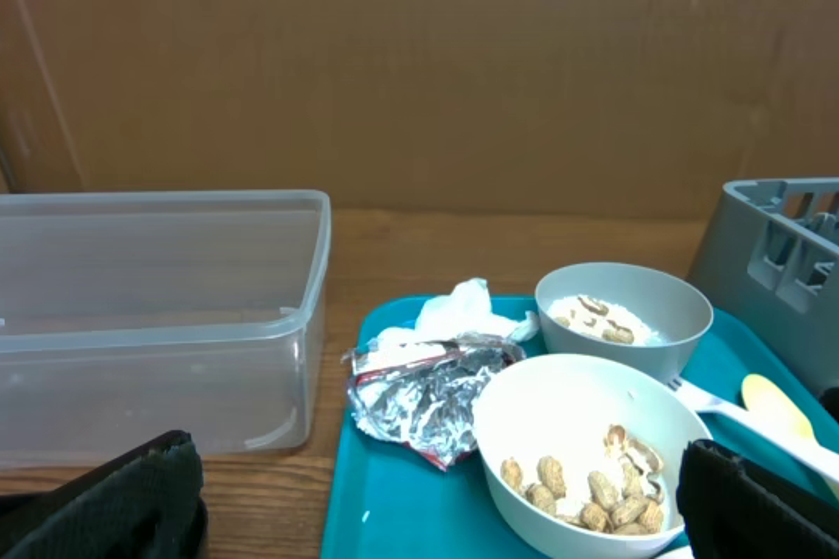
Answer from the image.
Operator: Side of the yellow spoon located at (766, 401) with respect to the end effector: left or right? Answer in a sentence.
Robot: The yellow spoon located at (766, 401) lies to the gripper's right.
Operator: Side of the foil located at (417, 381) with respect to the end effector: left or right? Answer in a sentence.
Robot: The foil located at (417, 381) lies to the gripper's left.
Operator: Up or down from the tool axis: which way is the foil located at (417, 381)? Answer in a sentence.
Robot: In gripper coordinates, the vertical direction toward the foil located at (417, 381) is down.
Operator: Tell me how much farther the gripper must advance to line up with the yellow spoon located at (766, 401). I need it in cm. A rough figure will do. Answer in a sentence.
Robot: In the gripper's forward direction, the gap from the tips to the yellow spoon located at (766, 401) measures 19 centimetres.
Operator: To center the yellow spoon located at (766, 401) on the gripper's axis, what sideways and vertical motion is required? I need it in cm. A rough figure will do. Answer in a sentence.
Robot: The in-plane displacement from the gripper axis to the yellow spoon located at (766, 401) amounts to 21 centimetres to the right and 14 centimetres down.
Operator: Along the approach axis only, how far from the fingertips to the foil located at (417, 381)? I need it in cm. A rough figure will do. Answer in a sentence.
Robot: Ignoring sideways offset, the foil located at (417, 381) is ahead of the fingertips along the tool axis by 18 centimetres.
